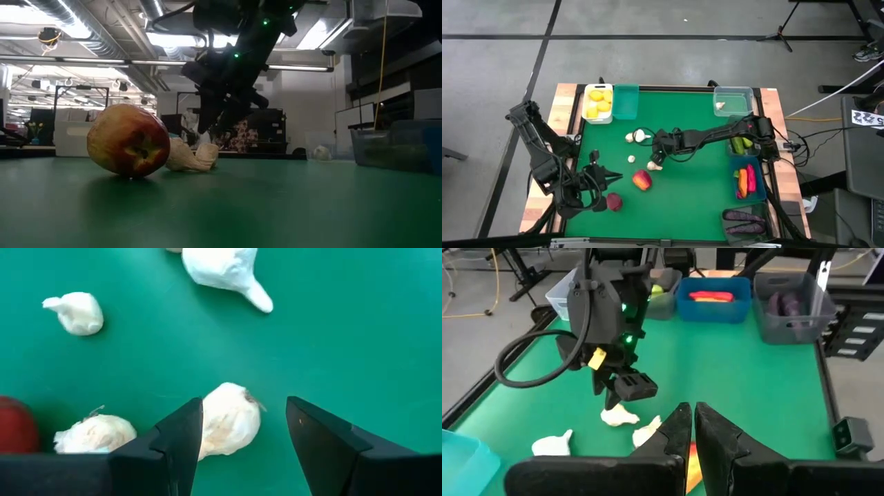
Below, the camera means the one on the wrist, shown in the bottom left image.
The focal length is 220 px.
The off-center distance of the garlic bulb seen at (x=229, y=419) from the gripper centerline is 0.2 inches to the left.
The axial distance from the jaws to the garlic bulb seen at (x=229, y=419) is 0.5 inches.
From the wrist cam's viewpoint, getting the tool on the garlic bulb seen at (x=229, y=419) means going down.
